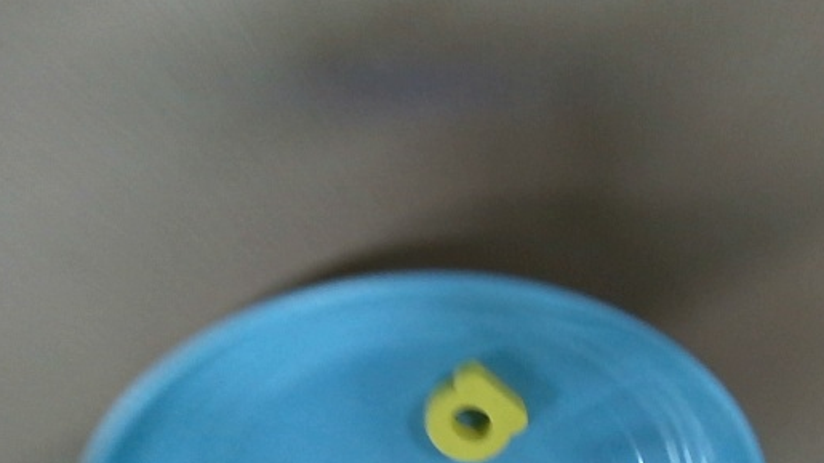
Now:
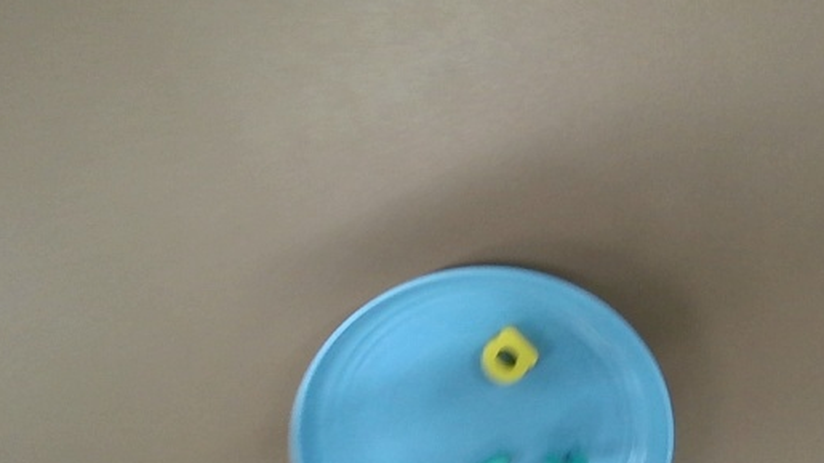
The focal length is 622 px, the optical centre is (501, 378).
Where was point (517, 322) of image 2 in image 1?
[479, 355]
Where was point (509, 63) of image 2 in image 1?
out of view
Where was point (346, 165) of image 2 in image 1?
[90, 60]
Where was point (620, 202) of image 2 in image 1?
[679, 114]
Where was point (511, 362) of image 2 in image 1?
[480, 426]
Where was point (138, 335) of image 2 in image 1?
out of view
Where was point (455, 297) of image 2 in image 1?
[360, 325]
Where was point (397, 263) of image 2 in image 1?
[245, 260]
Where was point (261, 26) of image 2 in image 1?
out of view
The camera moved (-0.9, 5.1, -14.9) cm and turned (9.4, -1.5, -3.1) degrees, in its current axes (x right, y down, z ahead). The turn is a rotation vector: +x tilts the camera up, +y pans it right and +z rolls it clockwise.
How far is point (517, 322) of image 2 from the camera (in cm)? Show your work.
Match in image 1: (479, 355)
Lens distortion: small
With the camera's turn undone = (479, 355) rotated by (-9.4, 1.5, 3.1) degrees = (494, 457)
Shift in y = 457 - 322 = 135 px
Pixels from centre = 457 - 378 = 79 px
Depth = (focal length · move down - pixels from centre · move ahead) / shift = (622 · 5.1 - 79 · (-14.9)) / 135 = (3172.2 - (-1177.1)) / 135 = 4349.3 / 135 = 32.2 cm
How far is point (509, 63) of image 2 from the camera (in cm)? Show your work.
Match in image 1: out of view, so can't triangulate
Depth ≈ 28.2 cm
